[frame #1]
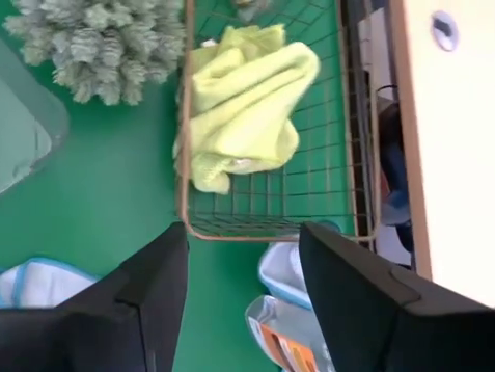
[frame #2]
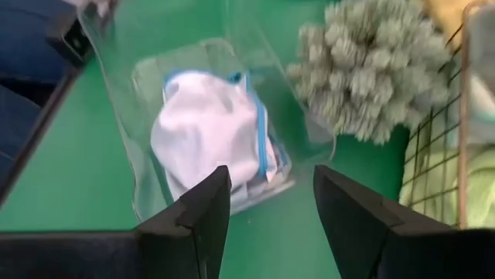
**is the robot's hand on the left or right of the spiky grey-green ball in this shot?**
Left.

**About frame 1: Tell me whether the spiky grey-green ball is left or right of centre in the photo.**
Left.

